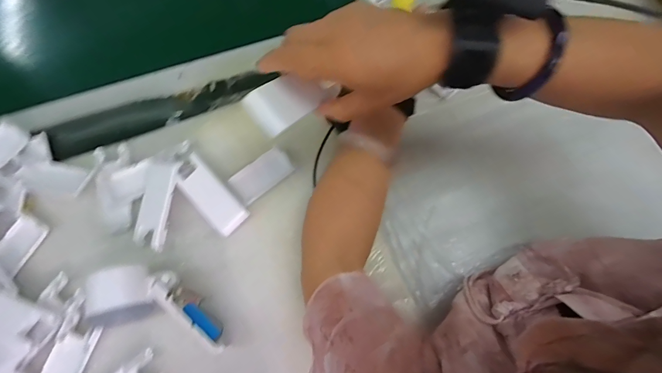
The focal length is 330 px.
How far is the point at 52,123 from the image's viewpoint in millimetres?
425

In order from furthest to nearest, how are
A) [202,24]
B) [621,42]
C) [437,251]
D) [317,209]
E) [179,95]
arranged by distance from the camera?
[202,24] → [179,95] → [437,251] → [317,209] → [621,42]

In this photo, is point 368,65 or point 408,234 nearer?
point 368,65

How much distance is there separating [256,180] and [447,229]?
0.231m

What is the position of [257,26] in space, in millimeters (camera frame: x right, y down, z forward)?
(-178, -388, 809)

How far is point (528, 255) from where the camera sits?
12.83 inches

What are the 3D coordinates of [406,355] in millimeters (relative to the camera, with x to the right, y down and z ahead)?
(51, 114, 225)

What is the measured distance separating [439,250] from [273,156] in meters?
0.222

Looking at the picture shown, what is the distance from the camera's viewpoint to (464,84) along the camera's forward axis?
0.835 feet

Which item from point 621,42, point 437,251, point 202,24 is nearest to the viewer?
point 621,42

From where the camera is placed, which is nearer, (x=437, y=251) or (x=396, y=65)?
(x=396, y=65)

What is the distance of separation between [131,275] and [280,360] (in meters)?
0.176

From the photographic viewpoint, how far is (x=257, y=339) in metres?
0.352

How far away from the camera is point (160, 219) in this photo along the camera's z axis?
1.239ft

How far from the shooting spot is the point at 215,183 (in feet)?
1.250

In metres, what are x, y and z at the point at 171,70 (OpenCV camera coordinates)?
(-0.219, -0.159, 0.459)

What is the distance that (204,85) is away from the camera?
450 mm

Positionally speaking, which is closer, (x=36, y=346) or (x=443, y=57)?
(x=443, y=57)

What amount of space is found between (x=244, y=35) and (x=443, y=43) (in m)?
0.696

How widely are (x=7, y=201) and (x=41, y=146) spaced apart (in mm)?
74

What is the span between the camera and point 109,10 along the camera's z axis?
0.696 m

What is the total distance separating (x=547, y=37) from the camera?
0.233 m

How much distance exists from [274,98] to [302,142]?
0.137 m
